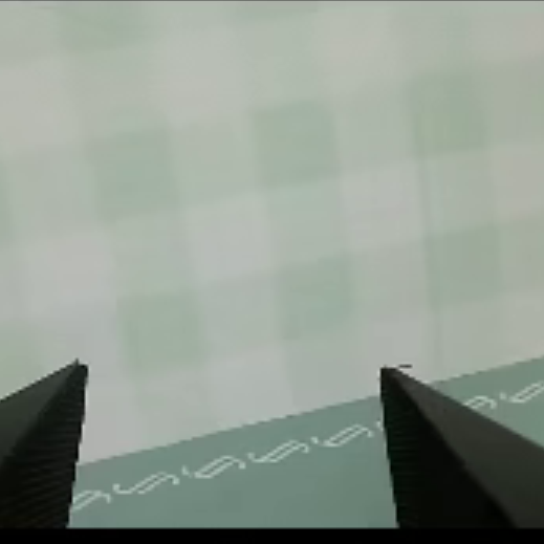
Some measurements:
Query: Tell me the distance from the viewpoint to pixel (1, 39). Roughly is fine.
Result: About 33 cm from the camera.
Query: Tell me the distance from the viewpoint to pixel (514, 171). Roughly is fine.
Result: About 39 cm from the camera.
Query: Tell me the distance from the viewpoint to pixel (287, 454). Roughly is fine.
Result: About 39 cm from the camera.
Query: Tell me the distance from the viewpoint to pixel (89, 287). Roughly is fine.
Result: About 36 cm from the camera.
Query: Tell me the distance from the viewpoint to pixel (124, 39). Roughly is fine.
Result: About 34 cm from the camera.
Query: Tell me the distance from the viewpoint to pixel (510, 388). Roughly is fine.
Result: About 41 cm from the camera.
